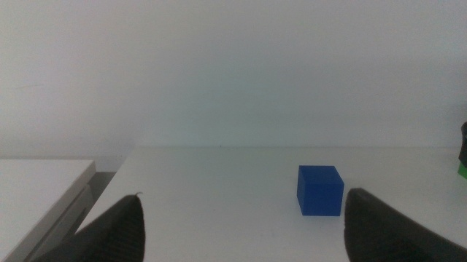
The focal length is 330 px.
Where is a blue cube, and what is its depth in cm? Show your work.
Position in the image: (319, 188)
Edge pixels: (320, 166), (320, 215)
Apparent size = 215 − 166 = 49 px
True size ≈ 6.9 cm
Depth = focal length × true size ÷ apparent size = 330 × 6.9 ÷ 49 = 46.5 cm
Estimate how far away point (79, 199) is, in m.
0.53
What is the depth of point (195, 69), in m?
0.60
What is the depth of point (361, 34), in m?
0.58
